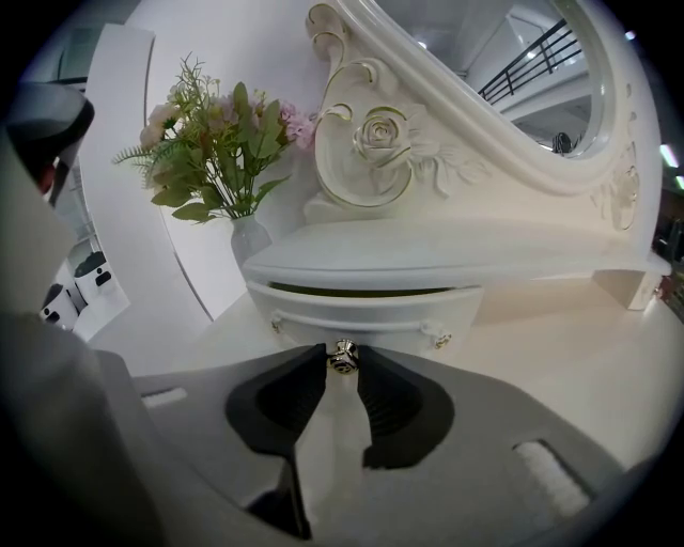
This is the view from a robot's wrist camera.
**Need depth of the point at column 400, row 277 from the camera.
[A] 0.052m [B] 0.032m [C] 0.133m [D] 0.083m**
D

**Of the point at column 346, row 287 and the point at column 437, row 178, which is a longer way from the camera?
[A] the point at column 346, row 287 [B] the point at column 437, row 178**
B

**checking depth order, the point at column 388, row 292 or the point at column 476, row 222 nearer the camera?
[A] the point at column 388, row 292 [B] the point at column 476, row 222**
A

**What's the distance from my viewpoint to the point at column 439, row 293?
[A] 0.157m [B] 0.089m**
B

**From where this photo was taken, how far away is the point at column 335, row 160?
[A] 0.098m [B] 0.173m**
B

